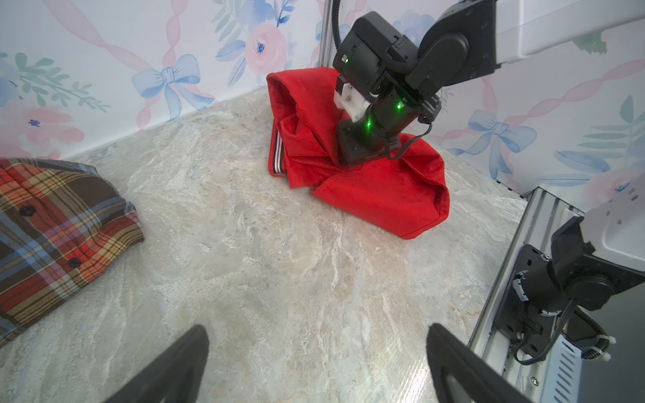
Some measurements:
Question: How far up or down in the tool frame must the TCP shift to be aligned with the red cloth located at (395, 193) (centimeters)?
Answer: 8.4 centimeters down

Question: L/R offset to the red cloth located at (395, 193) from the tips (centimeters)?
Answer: 14.9 centimeters to the right

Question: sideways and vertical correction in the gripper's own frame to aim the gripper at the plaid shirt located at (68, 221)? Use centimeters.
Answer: 31.7 centimeters to the left, then 6.0 centimeters down

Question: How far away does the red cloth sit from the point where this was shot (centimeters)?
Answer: 42.2 centimeters

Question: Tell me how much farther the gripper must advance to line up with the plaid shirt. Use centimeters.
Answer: 19.2 centimeters

